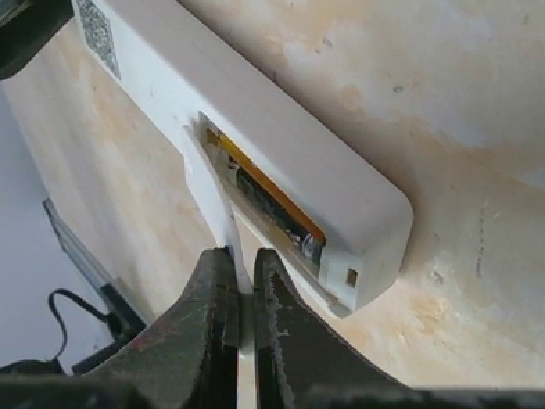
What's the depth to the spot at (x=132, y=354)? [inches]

Roughly 3.3 inches from the viewpoint.

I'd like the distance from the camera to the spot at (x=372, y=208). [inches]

The depth is 5.2 inches.

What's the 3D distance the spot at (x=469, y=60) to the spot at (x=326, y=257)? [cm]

approx 5.6 centimeters

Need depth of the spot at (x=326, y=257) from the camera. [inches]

Around 5.5 inches.

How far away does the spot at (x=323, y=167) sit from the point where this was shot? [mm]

Looks like 140 millimeters.

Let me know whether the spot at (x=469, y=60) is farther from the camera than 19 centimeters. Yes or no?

No

